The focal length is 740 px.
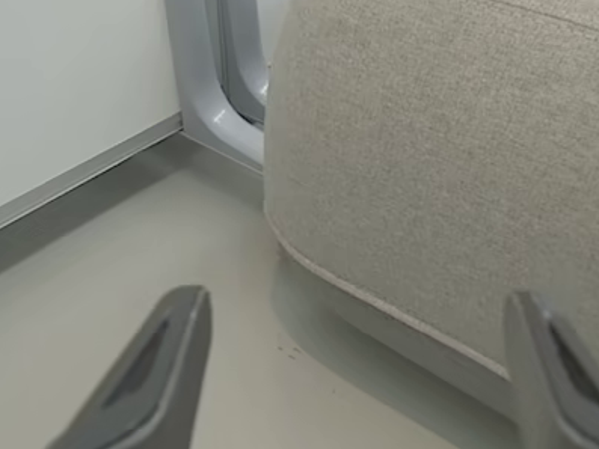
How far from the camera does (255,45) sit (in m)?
0.765

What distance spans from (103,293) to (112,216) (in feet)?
0.351

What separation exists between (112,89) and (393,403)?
1.209ft

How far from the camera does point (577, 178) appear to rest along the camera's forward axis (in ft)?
1.198

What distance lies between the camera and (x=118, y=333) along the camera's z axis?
0.580 meters

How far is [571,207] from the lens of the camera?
371 millimetres

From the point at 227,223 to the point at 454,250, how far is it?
12.80 inches

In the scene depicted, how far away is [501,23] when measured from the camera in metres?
0.383

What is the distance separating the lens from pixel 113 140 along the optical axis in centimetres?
70.4

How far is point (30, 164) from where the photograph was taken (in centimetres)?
64.2

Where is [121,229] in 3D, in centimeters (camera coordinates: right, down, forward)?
(-16.3, 0.6, 69.1)

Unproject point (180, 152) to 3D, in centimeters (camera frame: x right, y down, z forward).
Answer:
(-12.5, -7.4, 79.5)

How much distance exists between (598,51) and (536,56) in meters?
0.030

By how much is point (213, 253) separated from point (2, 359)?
20.4cm

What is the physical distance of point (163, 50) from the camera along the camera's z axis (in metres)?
0.705

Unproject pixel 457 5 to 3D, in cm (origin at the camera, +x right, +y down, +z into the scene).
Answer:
(8.4, -11.6, 39.8)

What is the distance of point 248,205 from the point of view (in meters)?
0.735
